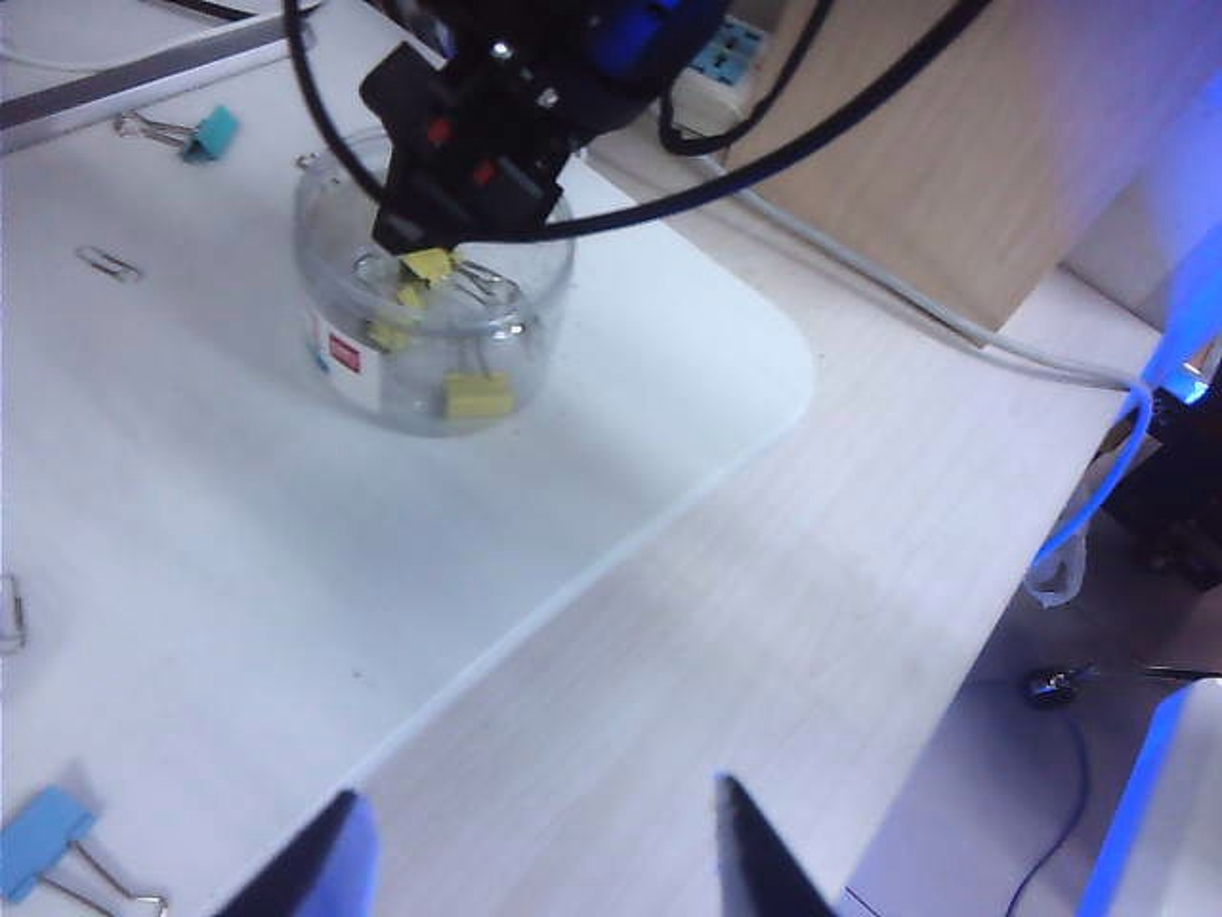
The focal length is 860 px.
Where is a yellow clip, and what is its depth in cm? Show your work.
Location: (472, 396)
Edge pixels: (445, 396), (514, 396)
Apparent size = 514 - 445 = 69 px
Actual size ≈ 2.7 cm
Depth = focal length × actual size / apparent size = 860 × 2.7 / 69 = 33.7 cm
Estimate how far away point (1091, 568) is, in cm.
143.7
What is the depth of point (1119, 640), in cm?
136.9
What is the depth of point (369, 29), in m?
0.462
